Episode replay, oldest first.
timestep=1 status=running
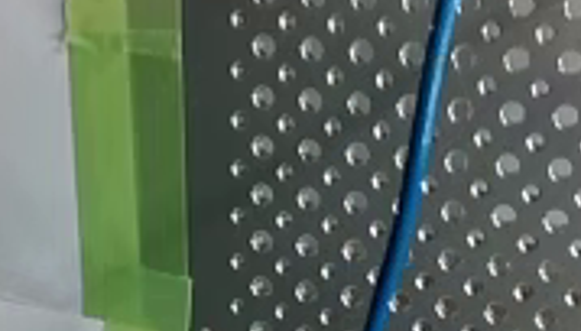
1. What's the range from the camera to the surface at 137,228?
425 millimetres
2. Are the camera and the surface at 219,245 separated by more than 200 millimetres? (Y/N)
Y
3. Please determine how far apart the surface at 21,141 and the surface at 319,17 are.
145 millimetres
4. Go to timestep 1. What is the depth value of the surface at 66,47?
421 millimetres
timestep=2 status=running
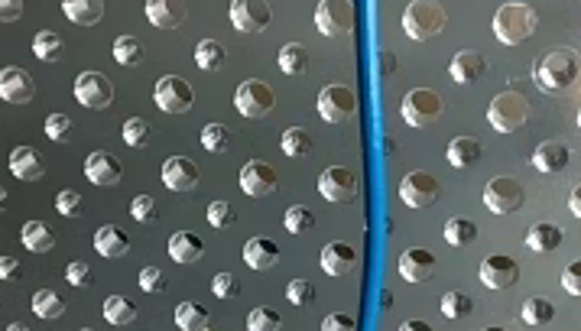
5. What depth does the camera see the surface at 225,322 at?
258 millimetres
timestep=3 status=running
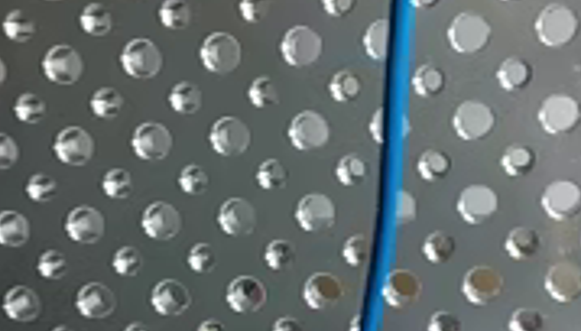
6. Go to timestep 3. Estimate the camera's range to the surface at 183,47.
244 millimetres
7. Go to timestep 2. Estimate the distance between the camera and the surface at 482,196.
229 millimetres
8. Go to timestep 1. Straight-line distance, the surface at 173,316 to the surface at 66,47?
121 millimetres
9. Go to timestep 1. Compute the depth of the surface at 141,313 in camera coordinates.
431 millimetres
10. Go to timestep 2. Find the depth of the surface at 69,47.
242 millimetres
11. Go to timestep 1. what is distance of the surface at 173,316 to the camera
427 millimetres
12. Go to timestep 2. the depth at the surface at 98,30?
239 millimetres
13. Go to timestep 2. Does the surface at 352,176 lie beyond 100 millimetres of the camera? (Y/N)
Y
